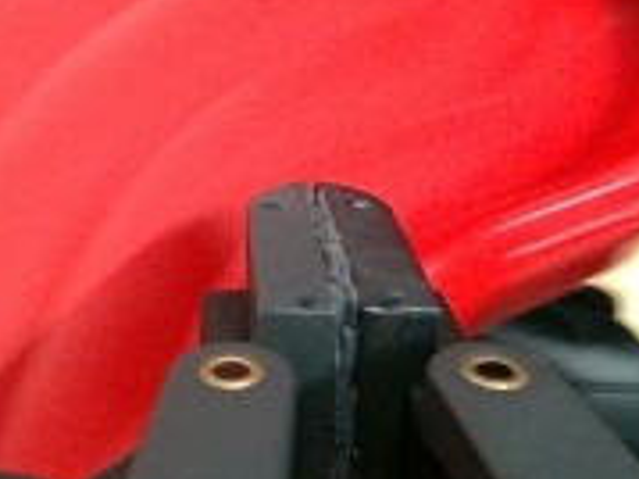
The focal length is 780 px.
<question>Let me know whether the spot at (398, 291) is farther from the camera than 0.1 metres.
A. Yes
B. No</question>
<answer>B</answer>
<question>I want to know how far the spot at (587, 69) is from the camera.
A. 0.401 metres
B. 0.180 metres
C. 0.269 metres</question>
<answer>B</answer>
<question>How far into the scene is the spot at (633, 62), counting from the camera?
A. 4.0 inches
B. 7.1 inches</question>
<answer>B</answer>
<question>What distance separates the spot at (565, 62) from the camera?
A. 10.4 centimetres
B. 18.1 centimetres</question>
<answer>B</answer>
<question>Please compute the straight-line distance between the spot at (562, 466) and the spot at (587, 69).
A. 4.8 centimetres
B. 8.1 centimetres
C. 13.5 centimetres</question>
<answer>C</answer>
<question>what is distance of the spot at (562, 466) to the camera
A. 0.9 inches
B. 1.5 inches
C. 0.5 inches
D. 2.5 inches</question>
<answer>D</answer>
